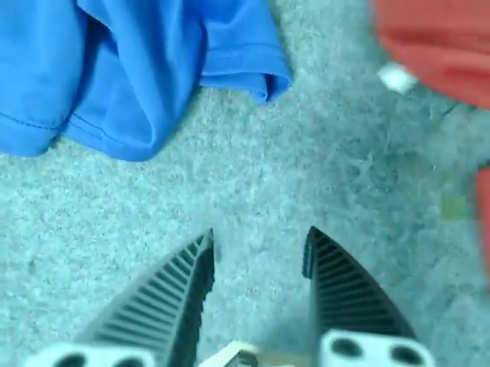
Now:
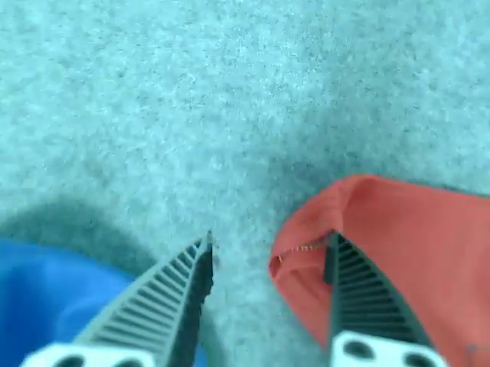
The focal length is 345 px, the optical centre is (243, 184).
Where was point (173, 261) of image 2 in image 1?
on the gripper
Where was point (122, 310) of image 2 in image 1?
on the gripper
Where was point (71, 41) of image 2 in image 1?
out of view
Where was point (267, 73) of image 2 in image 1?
out of view
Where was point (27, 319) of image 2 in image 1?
out of view
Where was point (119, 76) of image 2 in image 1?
out of view
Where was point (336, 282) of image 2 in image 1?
on the gripper
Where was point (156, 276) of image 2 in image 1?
on the gripper
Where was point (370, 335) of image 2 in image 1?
on the gripper
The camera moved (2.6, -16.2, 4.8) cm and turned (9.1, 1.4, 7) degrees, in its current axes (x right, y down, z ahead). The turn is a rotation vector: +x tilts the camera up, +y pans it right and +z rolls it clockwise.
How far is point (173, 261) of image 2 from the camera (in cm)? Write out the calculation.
Match in image 1: it moves with the camera, so can't triangulate
Depth ≈ 10.7 cm
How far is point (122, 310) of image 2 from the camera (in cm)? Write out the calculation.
Match in image 1: it moves with the camera, so can't triangulate
Depth ≈ 8.6 cm
